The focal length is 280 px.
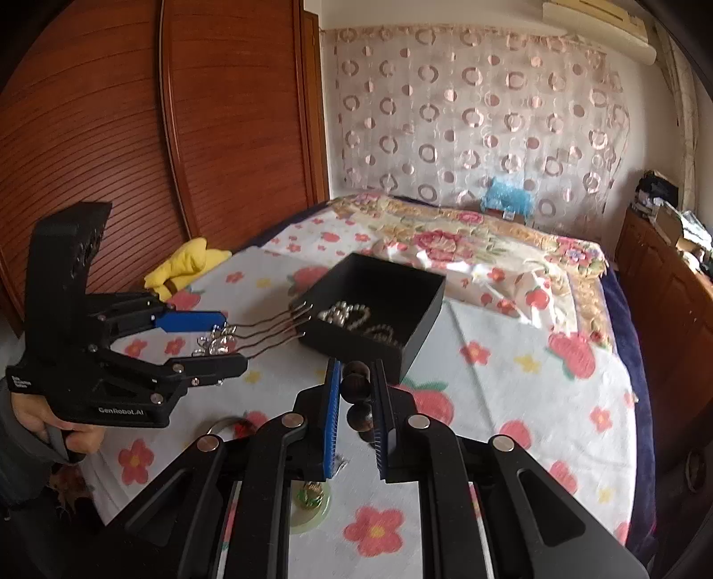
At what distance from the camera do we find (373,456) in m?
0.201

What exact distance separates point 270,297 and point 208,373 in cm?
24.7

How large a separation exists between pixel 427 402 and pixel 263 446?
20.4 cm

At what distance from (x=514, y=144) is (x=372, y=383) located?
2072 millimetres

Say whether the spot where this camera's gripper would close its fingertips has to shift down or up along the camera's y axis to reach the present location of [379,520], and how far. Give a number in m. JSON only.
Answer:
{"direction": "down", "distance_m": 0.129}

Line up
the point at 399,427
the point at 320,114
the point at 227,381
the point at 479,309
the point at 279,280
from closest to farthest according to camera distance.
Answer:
the point at 399,427 < the point at 227,381 < the point at 479,309 < the point at 279,280 < the point at 320,114

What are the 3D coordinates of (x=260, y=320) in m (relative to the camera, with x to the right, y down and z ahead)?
(-0.124, 0.027, 0.344)

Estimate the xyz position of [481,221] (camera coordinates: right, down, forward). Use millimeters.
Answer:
(621, -389, 1218)

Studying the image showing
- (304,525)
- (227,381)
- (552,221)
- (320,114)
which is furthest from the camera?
(320,114)

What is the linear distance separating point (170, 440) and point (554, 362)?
0.429 meters

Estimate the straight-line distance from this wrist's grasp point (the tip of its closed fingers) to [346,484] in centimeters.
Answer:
12.2

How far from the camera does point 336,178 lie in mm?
2275

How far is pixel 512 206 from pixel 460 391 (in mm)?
1848

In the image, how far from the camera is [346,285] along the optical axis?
35.7 cm

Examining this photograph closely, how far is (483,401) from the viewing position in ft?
0.764

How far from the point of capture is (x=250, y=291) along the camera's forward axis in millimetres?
398

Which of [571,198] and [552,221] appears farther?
[552,221]

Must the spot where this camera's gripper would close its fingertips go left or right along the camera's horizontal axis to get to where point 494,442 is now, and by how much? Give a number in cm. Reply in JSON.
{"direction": "right", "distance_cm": 3.9}

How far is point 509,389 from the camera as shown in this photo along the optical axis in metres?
0.239

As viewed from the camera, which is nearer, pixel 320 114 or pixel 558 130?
pixel 558 130

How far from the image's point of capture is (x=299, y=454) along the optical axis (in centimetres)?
7.0

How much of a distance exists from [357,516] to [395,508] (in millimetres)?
30

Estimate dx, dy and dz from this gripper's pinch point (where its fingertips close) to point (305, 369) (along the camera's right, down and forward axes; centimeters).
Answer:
(-5.4, 3.6, 15.0)

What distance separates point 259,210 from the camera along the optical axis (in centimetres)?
110.2

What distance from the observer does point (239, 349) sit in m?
0.304

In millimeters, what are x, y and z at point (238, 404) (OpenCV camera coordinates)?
(-118, 105, 245)

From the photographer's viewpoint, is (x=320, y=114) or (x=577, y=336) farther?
(x=320, y=114)
